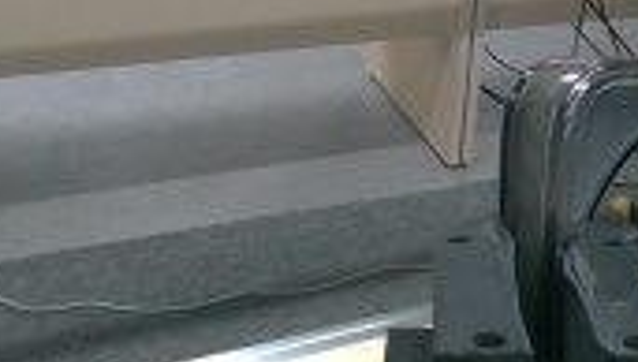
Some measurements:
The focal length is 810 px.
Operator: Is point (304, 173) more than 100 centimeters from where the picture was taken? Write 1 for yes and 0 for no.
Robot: 1
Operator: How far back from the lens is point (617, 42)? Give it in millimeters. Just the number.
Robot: 1615
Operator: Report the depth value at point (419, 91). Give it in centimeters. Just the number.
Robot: 194.4
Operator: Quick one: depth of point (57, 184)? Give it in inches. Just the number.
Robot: 73.4
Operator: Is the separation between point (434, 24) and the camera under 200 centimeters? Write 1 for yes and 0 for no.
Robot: 1
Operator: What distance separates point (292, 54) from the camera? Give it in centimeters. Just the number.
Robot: 243.2
